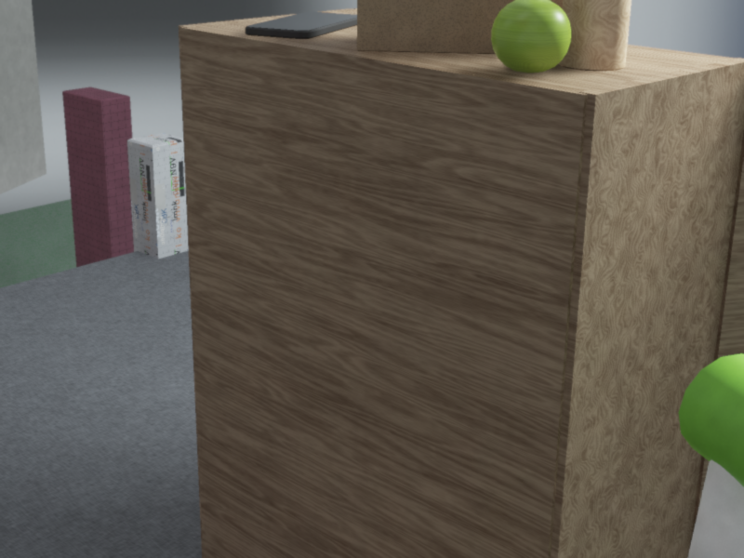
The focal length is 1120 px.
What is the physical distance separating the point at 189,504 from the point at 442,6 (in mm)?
803

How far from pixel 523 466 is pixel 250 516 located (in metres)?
0.424

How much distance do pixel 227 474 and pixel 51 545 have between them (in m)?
0.288

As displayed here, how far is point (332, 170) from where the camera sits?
103.1 cm

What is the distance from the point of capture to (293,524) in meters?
1.208

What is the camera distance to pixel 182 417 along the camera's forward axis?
173.3cm

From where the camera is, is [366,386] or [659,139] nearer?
[659,139]

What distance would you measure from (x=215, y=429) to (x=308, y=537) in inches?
6.72

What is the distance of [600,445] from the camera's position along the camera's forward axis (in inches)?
37.68

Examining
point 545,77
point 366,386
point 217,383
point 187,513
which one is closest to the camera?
point 545,77

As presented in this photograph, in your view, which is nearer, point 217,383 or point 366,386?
point 366,386

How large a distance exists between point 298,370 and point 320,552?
0.204m

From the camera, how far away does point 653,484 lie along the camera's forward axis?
105.3 cm

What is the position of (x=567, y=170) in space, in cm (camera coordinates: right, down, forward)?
(14.8, -8.2, 84.7)

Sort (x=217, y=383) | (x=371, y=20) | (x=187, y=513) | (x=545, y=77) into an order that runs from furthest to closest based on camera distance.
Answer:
(x=187, y=513) → (x=217, y=383) → (x=371, y=20) → (x=545, y=77)

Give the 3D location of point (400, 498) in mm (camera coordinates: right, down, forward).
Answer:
(27, 211, 1074)

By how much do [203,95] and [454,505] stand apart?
0.481 meters

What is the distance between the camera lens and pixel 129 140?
2406mm

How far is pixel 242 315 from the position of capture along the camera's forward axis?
1183mm

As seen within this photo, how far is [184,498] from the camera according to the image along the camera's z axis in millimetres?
1508

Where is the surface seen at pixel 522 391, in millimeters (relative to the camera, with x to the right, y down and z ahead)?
(125, 94, 932)

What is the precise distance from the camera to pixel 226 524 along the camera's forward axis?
1303 mm

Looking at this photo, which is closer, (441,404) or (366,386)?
(441,404)
